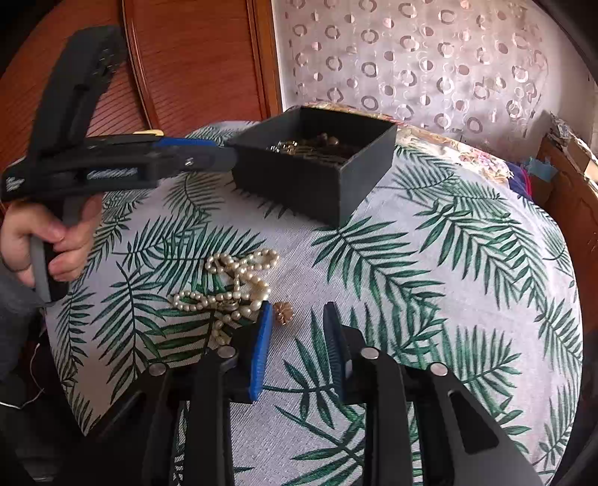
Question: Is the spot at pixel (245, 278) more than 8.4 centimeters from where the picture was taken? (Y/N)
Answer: Y

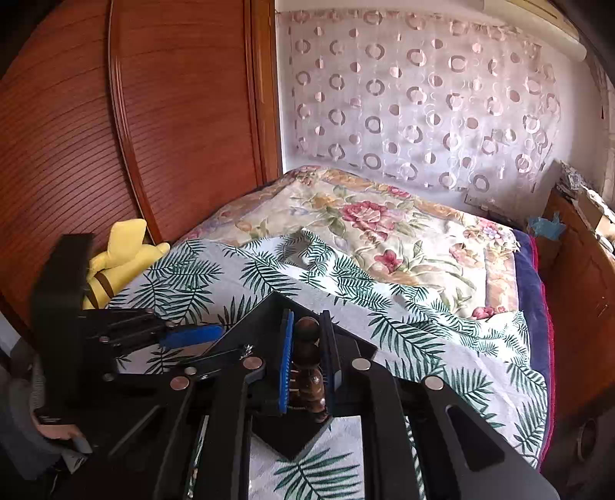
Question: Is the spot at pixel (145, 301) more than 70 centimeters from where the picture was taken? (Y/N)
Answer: N

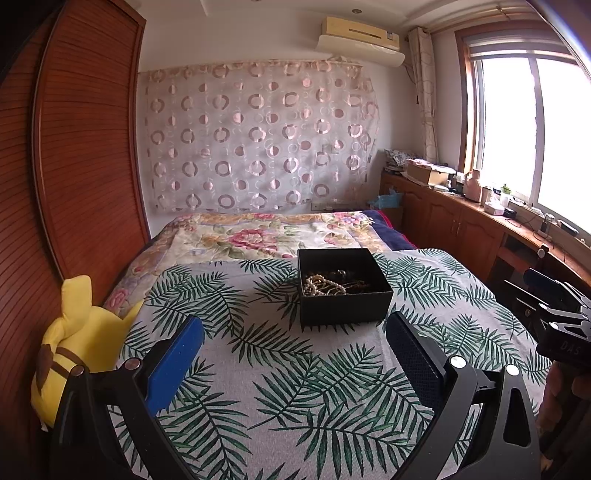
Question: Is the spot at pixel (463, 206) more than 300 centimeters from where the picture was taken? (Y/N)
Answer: N

